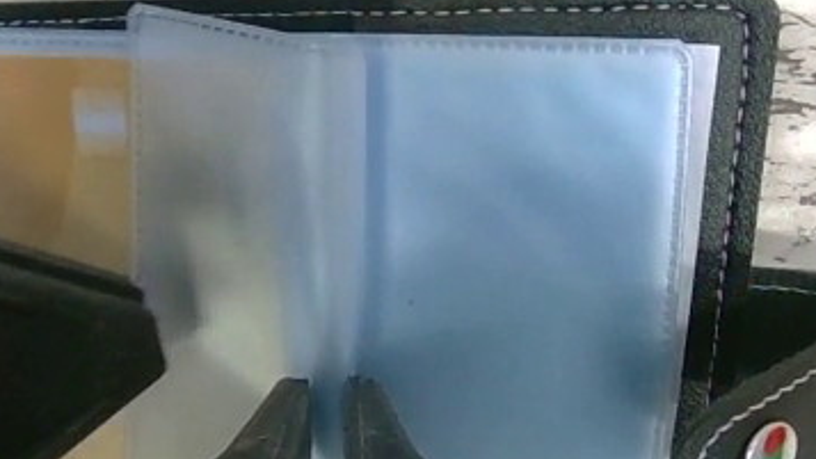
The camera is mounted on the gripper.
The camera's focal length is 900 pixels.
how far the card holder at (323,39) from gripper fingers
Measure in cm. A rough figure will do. Distance is 6cm.
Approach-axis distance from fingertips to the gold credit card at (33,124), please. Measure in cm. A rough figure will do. Approximately 3cm.
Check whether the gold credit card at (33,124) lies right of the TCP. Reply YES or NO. NO.
